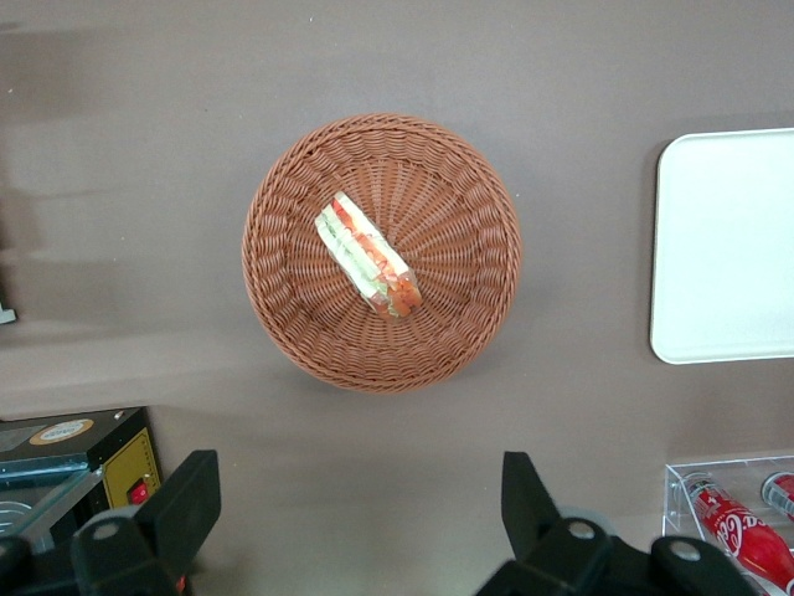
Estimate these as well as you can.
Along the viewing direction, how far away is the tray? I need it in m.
0.557 m
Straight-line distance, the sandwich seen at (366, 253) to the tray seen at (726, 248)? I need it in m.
0.423 m
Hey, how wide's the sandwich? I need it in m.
0.049 m
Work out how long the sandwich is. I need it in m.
0.146 m
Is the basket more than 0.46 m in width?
No
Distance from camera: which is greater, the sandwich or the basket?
The basket
